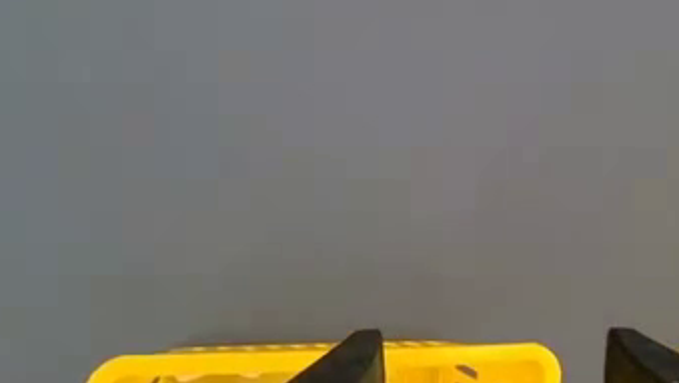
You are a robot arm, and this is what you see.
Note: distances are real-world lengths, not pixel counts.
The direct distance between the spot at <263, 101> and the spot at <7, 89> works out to 6.7cm.
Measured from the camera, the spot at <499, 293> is 21.7cm away.
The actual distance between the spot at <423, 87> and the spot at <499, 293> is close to 7.4cm.
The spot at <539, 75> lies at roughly 21.5cm from the camera.
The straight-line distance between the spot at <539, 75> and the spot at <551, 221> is 5.0cm.
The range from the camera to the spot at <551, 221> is 21.9cm.
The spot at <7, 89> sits 19.3cm from the camera.
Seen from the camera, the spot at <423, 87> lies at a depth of 20.9cm.
